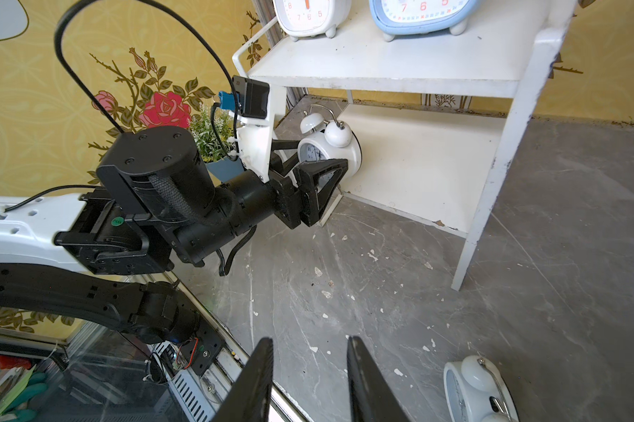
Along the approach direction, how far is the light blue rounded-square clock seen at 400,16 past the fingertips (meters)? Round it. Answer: Roughly 0.20 m.
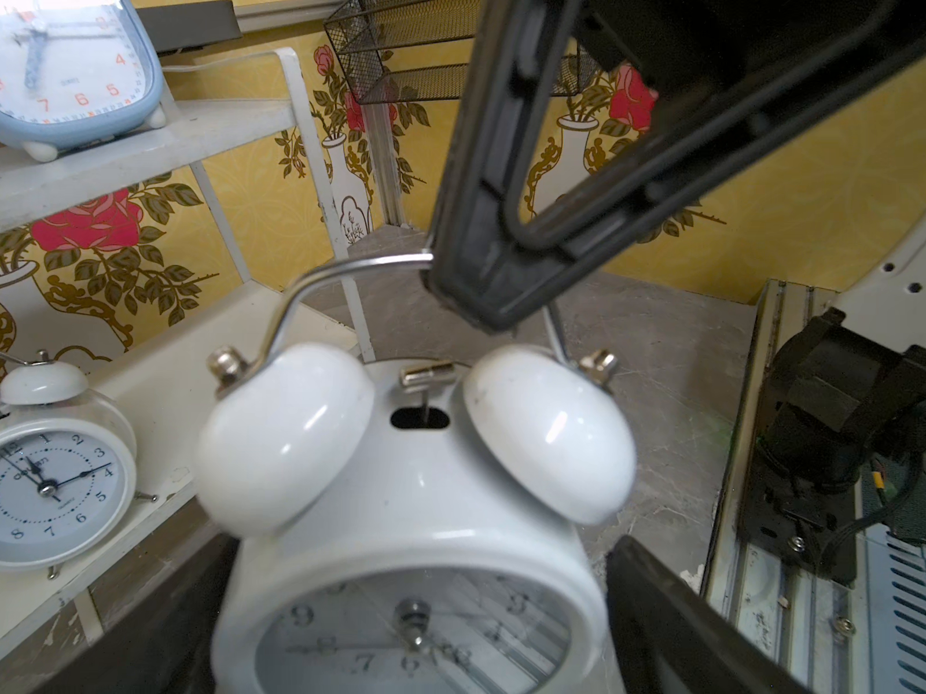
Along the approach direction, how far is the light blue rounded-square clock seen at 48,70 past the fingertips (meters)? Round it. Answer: Roughly 0.16 m.
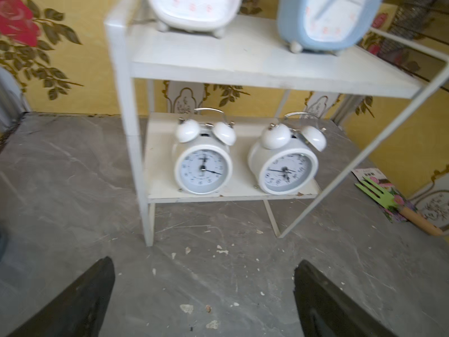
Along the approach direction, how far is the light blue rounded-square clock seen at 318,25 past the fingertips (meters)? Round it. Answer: Roughly 0.16 m.
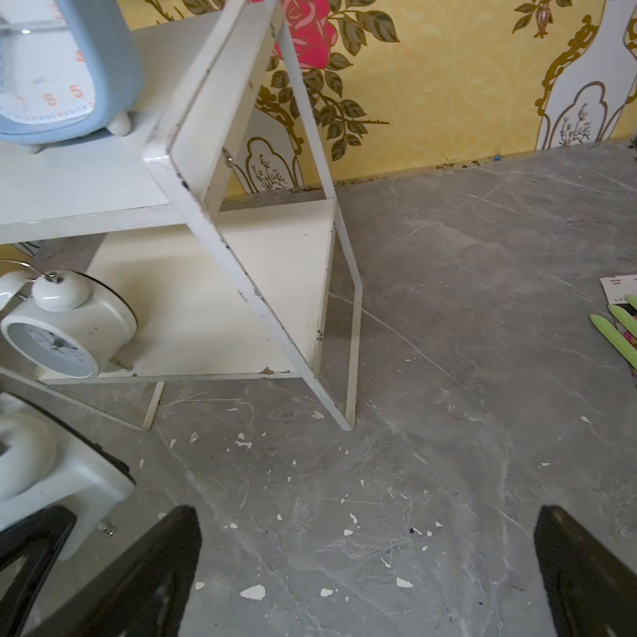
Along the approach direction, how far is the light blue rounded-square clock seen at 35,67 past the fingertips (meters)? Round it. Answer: Roughly 0.15 m.
